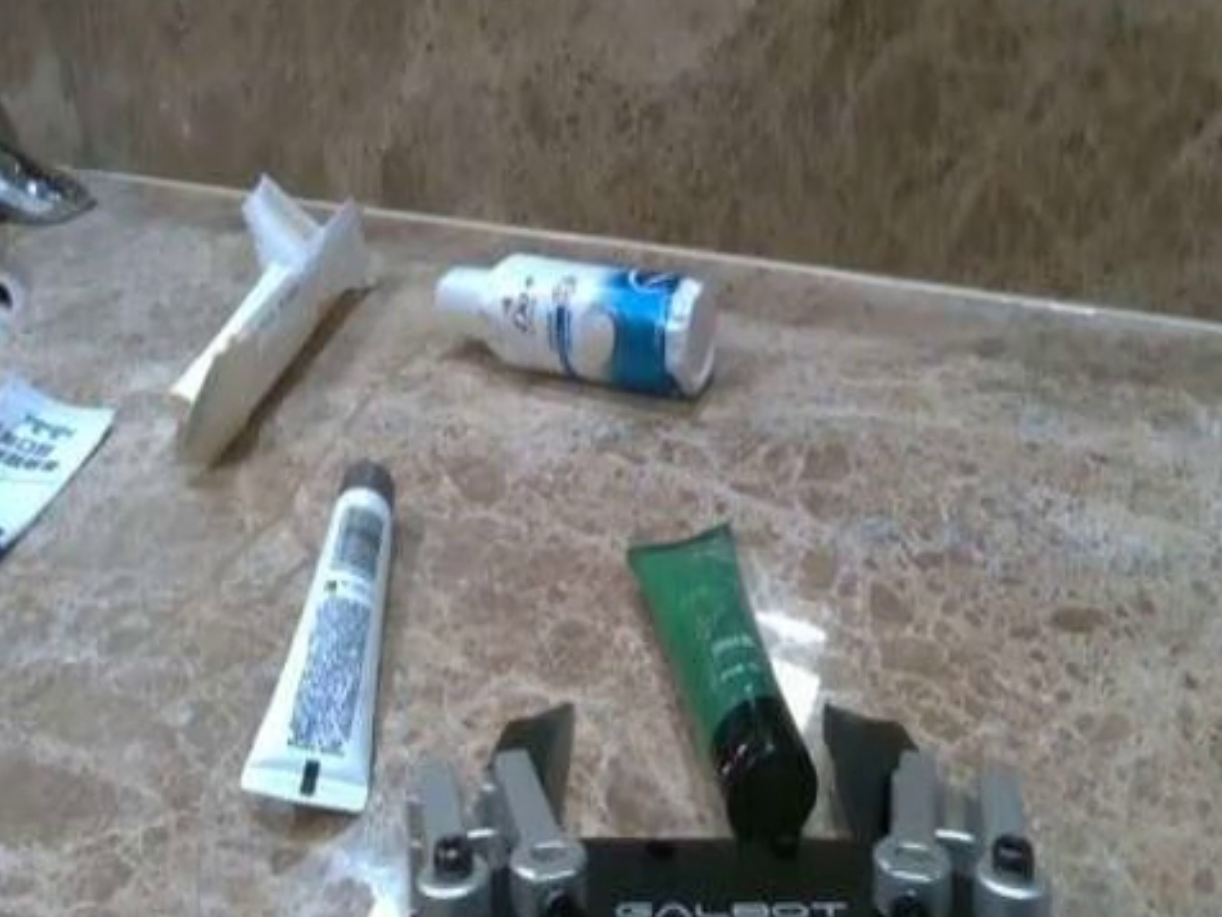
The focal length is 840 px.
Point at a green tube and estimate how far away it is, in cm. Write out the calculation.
Pixel: (720, 658)
Endpoints: (687, 704), (774, 674)
Apparent span = sqrt((774 - 687)^2 + (704 - 674)^2) = 92 px
True span ≈ 2.6 cm
Distance from the camera = focal length * true span / apparent span = 840 * 2.6 / 92 = 23.7 cm
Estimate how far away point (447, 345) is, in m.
0.43
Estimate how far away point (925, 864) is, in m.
0.13
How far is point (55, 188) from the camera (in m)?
0.66
